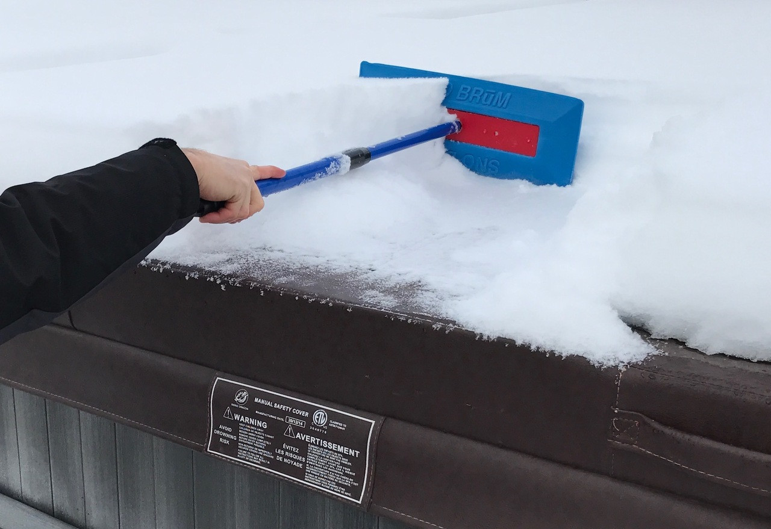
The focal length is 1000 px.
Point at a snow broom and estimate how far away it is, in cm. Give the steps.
Position in the image: (471, 135)
Endpoints: (203, 200), (579, 120)
Apparent size = √((579 - 203)² + (200 - 120)²) = 384 px
Real size ≈ 75.9 cm
Depth = focal length · real size / apparent size = 1000 · 75.9 / 384 = 197.7 cm
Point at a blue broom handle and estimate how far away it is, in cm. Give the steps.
Position in the image: (341, 163)
Endpoints: (198, 209), (459, 124)
Apparent size = √((459 - 198)² + (209 - 124)²) = 274 px
Real size ≈ 46.7 cm
Depth = focal length · real size / apparent size = 1000 · 46.7 / 274 = 170.4 cm
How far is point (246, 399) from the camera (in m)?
1.49
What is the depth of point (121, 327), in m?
1.61
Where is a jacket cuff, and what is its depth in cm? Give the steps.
Position in the image: (182, 171)
Endpoints: (162, 138), (197, 210)
Apparent size = √((197 - 162)² + (210 - 138)²) = 80 px
Real size ≈ 10.6 cm
Depth = focal length · real size / apparent size = 1000 · 10.6 / 80 = 132.5 cm
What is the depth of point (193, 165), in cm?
134.6
